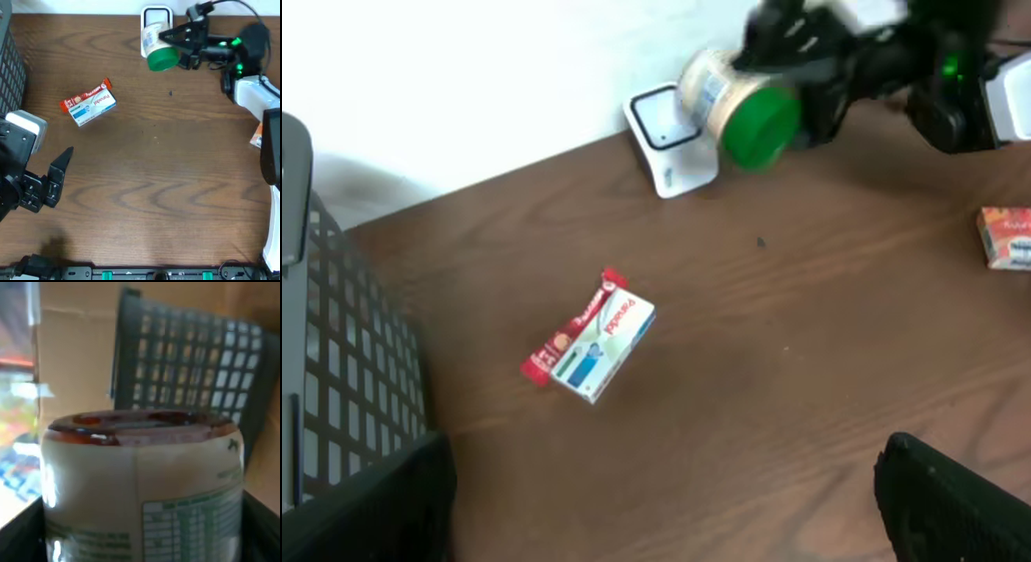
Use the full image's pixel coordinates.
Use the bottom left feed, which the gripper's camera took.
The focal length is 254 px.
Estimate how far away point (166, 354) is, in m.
0.393
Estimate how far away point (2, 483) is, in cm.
110.6
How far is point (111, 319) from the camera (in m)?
0.813
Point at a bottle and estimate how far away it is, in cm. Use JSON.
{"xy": [140, 485], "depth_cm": 6.1}
